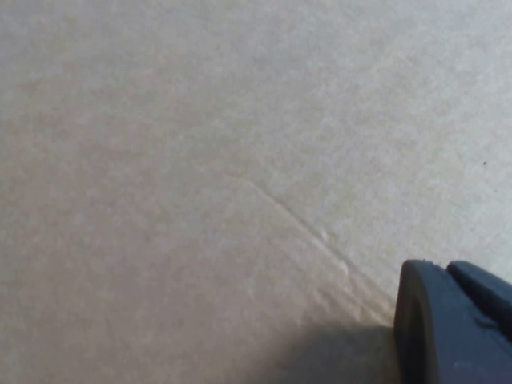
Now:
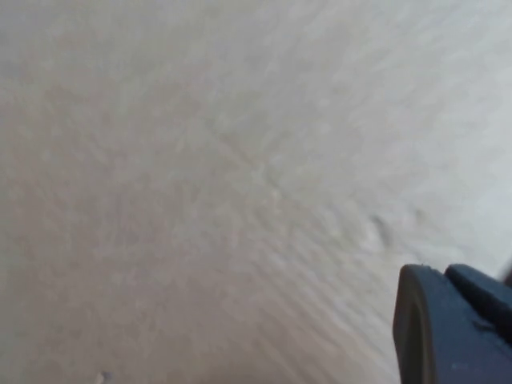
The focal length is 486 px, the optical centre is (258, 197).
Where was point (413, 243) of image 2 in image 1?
hidden
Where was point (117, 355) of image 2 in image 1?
out of view
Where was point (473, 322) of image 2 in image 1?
on the gripper
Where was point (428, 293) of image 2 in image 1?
on the gripper
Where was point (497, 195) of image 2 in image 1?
out of view
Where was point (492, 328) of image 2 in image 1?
on the gripper
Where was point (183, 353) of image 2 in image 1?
out of view
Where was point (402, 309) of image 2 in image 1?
on the gripper
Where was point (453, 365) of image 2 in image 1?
on the gripper
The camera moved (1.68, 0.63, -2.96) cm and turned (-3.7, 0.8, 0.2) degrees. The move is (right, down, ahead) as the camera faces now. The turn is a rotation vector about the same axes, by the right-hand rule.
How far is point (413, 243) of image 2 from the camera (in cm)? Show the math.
Match in image 1: hidden, so can't triangulate
Depth by eye ≈ 33.1 cm
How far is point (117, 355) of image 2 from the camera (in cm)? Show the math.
Match in image 1: out of view, so can't triangulate
Depth by eye ≈ 33.4 cm
